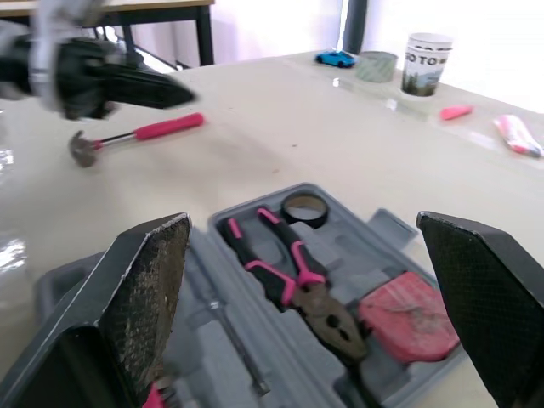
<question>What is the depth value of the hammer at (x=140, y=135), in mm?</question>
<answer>roughly 437 mm</answer>
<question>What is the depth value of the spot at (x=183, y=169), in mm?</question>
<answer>roughly 384 mm</answer>
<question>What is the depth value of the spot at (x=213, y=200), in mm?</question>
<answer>roughly 338 mm</answer>
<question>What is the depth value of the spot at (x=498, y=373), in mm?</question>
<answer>roughly 67 mm</answer>
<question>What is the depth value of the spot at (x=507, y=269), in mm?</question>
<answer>roughly 64 mm</answer>
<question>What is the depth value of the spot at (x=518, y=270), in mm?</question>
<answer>roughly 63 mm</answer>
